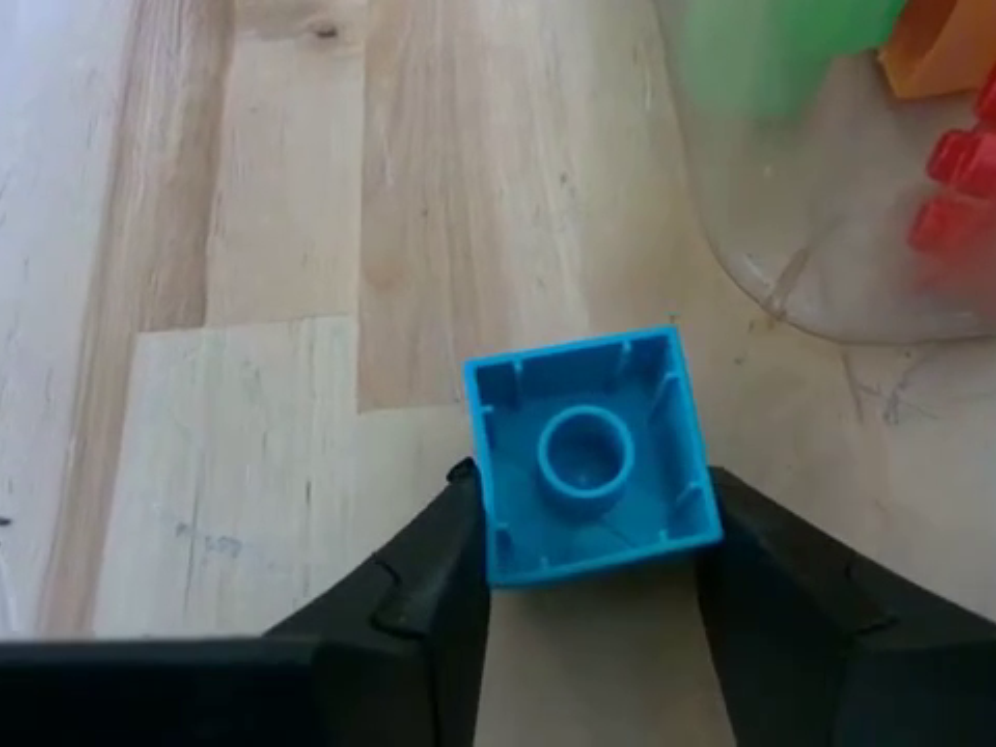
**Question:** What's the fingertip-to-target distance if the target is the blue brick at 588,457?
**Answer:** 0.5 in

